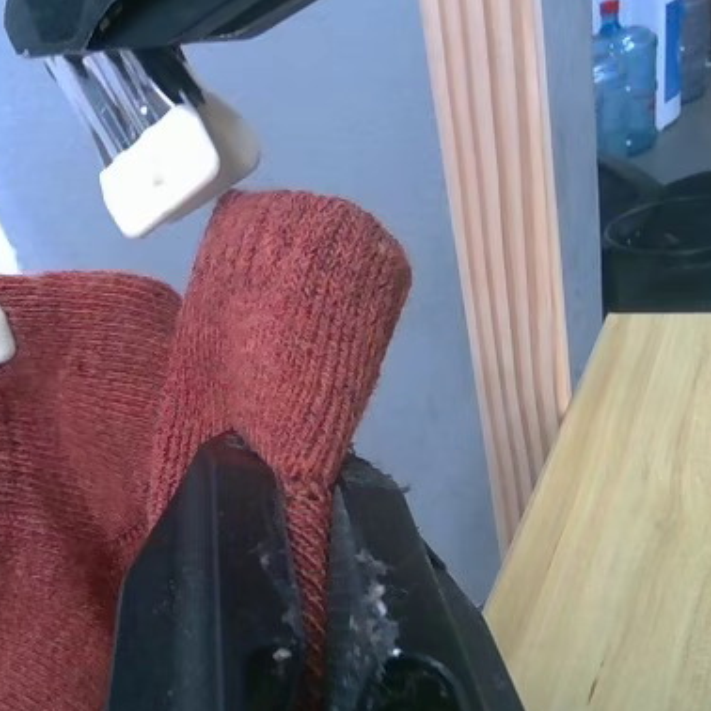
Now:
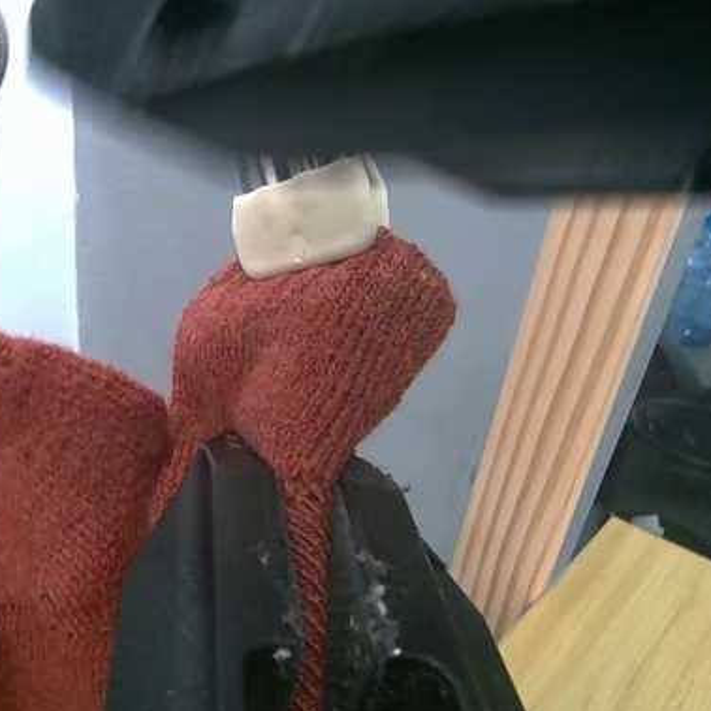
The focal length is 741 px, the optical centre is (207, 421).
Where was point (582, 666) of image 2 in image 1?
[629, 446]
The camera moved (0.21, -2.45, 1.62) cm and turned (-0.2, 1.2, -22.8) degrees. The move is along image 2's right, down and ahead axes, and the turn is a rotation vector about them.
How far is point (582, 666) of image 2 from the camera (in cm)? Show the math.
In image 1: (629, 446)
Lens distortion: too large to triangulate
Estimated depth ≈ 31.5 cm
